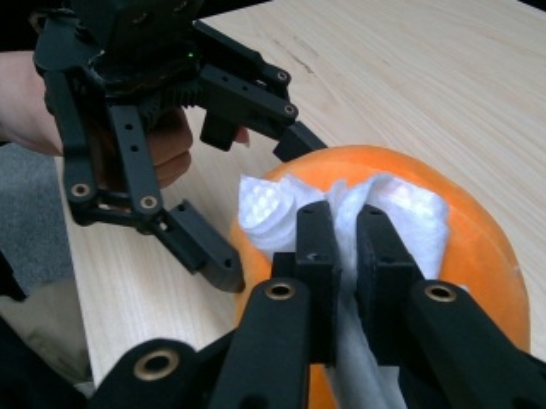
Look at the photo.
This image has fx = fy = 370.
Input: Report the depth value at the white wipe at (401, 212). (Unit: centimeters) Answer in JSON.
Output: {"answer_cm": 10.8}
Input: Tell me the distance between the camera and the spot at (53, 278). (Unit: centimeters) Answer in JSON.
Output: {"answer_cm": 106.4}
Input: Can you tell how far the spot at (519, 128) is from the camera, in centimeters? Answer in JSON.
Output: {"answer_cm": 31.4}
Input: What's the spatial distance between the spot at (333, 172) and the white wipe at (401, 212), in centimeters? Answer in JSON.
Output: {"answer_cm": 3.2}
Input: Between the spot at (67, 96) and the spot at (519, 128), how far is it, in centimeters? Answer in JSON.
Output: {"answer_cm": 34.3}
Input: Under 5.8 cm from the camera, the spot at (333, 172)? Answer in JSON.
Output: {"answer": false}
